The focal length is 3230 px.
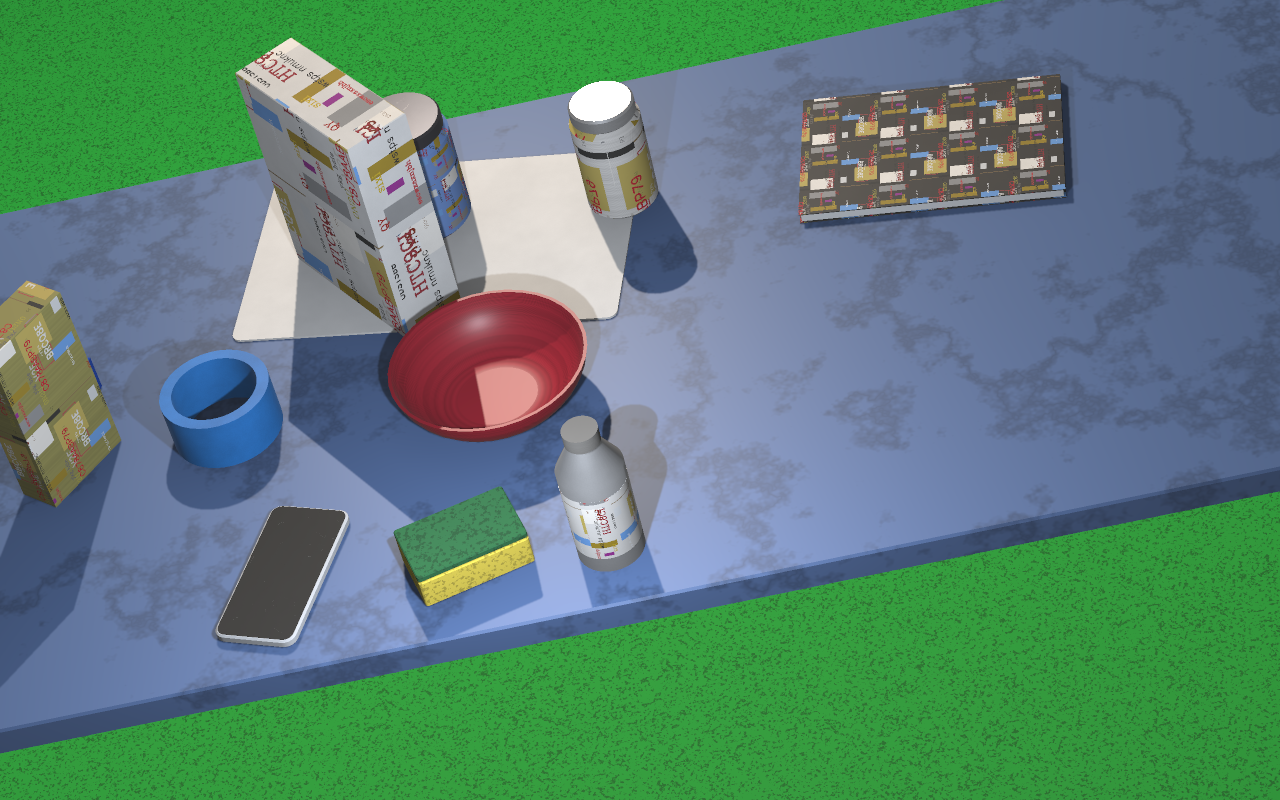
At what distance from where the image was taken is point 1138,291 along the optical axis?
2722 mm

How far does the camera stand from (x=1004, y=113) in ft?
9.532

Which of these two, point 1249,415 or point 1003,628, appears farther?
point 1003,628

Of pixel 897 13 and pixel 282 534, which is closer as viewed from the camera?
pixel 282 534

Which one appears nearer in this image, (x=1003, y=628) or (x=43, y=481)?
(x=43, y=481)

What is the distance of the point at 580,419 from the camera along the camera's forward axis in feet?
8.324

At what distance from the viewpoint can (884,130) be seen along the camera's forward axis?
2.919 metres

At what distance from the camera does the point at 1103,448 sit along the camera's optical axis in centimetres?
259.9

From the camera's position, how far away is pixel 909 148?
2.895 meters

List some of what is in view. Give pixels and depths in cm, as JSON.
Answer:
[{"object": "bowl", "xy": [488, 365], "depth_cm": 279.9}, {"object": "box", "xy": [48, 397], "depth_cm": 272.7}]

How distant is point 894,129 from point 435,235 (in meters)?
0.435

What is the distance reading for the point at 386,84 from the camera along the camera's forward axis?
464.4cm

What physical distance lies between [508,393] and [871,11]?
192.1cm

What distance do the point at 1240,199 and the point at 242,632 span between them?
929 millimetres

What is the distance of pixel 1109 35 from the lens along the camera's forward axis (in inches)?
117.07

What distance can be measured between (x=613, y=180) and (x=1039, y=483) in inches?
20.45

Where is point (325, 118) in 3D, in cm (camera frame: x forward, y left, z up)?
(273.4, 26.6, 23.9)

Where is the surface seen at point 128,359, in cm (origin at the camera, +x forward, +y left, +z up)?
(290.0, 46.0, 3.6)
